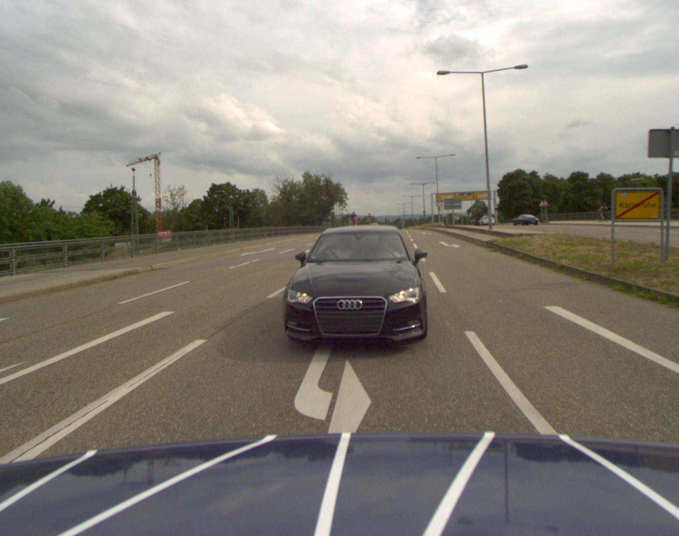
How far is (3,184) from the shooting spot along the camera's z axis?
6894 cm

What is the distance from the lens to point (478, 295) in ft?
28.0

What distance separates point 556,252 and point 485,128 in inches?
593

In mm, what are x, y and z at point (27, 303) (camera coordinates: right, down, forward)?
(-7610, 817, 10681)

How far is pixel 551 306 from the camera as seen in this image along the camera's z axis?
7437 millimetres

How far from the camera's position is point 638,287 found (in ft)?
26.1

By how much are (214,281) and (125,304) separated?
3035 mm

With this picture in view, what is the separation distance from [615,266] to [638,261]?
1.53m

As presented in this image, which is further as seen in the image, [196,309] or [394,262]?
[196,309]

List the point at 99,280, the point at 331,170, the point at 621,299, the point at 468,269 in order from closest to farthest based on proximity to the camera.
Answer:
the point at 621,299, the point at 468,269, the point at 99,280, the point at 331,170

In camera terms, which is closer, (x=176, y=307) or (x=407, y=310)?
(x=407, y=310)

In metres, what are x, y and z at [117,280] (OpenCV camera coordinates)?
(-7.12, 0.34, 13.92)

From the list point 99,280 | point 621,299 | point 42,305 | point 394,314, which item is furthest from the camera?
point 99,280

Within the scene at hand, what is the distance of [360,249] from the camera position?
786 centimetres

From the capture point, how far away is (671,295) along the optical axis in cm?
707

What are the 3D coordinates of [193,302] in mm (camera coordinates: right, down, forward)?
(-3131, 702, 9376)

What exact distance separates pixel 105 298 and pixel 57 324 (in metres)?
2.59

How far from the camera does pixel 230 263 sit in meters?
17.8

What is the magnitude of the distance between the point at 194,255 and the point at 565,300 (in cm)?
1758

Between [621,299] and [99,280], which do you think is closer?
[621,299]

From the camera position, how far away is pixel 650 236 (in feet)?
65.9

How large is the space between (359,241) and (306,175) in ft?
215

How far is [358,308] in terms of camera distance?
15.9ft
